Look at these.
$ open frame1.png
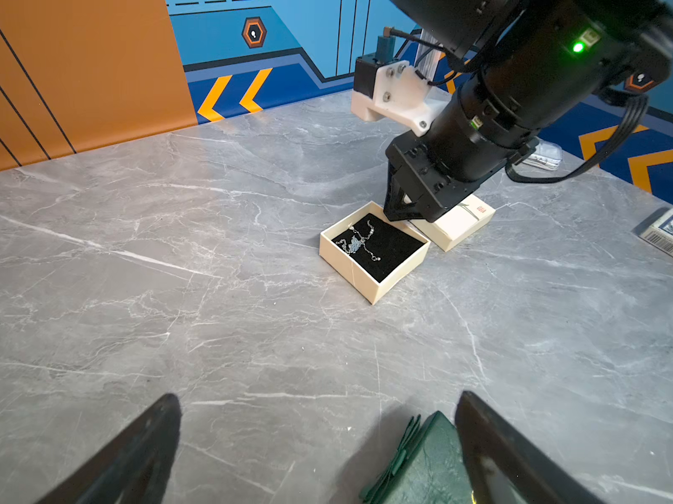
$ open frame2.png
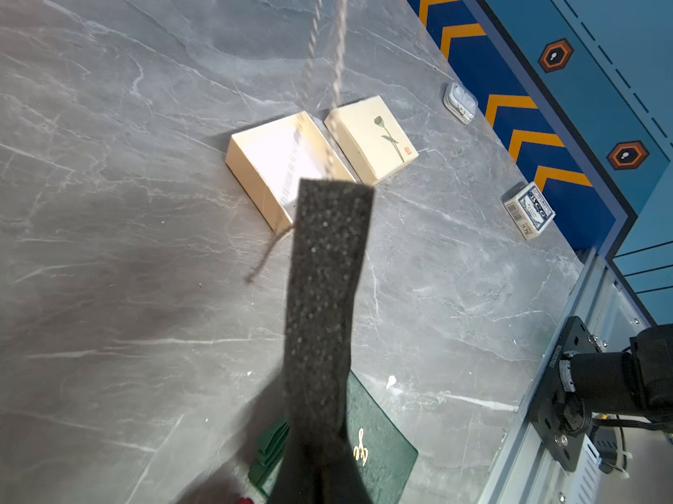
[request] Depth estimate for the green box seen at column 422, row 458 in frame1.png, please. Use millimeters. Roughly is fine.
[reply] About 184 millimetres
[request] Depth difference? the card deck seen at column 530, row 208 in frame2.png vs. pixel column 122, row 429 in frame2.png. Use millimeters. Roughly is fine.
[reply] About 303 millimetres
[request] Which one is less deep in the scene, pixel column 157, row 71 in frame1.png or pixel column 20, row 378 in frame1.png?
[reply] Pixel column 20, row 378 in frame1.png
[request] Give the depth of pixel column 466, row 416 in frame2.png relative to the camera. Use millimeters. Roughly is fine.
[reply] About 289 millimetres
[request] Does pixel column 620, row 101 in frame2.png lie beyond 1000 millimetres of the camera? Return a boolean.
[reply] False
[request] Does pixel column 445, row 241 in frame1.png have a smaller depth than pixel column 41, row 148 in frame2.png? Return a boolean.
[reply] False
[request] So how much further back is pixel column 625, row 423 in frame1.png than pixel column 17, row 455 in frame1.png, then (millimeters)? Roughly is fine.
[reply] About 58 millimetres
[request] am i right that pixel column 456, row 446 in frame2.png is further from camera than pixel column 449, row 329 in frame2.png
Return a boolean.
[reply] False
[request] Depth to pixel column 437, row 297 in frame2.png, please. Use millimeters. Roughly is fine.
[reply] About 324 millimetres
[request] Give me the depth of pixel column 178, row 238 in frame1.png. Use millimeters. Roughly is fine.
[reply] About 324 millimetres
